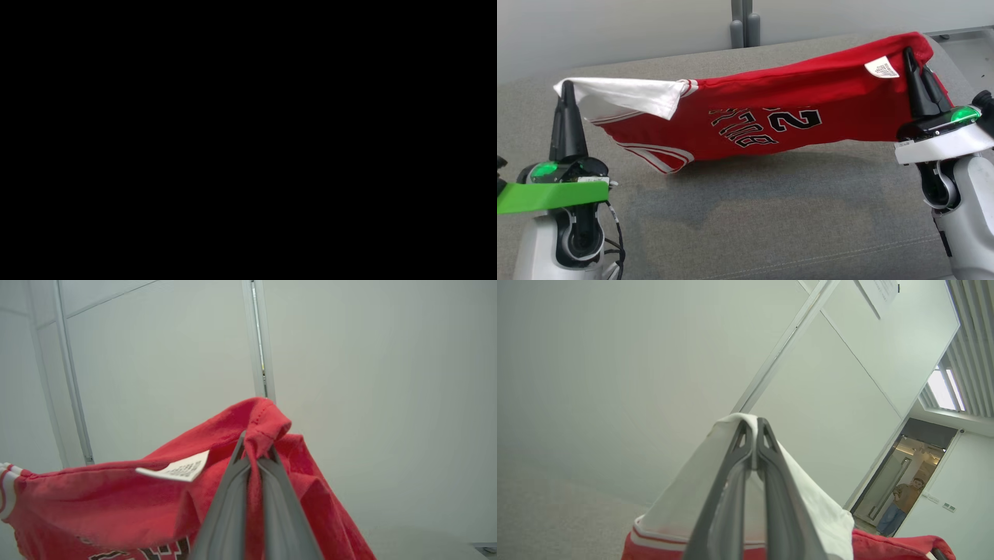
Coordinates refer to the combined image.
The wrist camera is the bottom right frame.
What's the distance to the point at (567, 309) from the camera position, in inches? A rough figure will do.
approx. 19in
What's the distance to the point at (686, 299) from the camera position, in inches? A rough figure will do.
approx. 23in
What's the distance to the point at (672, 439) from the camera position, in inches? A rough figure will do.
approx. 27in
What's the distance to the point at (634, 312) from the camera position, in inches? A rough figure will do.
approx. 22in
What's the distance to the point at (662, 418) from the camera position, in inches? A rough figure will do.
approx. 26in
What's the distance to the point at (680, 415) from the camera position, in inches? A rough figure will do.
approx. 26in
